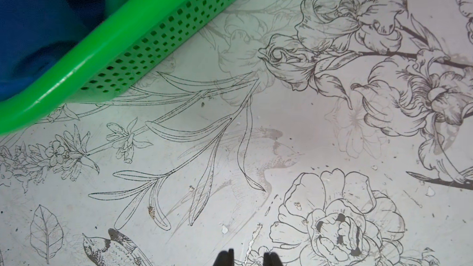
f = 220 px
Input: If you guide a person sharing the camera's view toward the basket seen at (80, 82) by clock directions, with 12 straight ahead, is it closer to 3 o'clock or 9 o'clock?
Output: 9 o'clock
Input: Taking max over x of the image's centre point and the royal blue t-shirt seen at (5, 13), which would be picked, the object or the centre?
Output: the centre
Input: If the royal blue t-shirt seen at (5, 13) were knocked straight sideways toward the closer of the photo's left and right edges, which edge would it head for, left or right?
Output: left
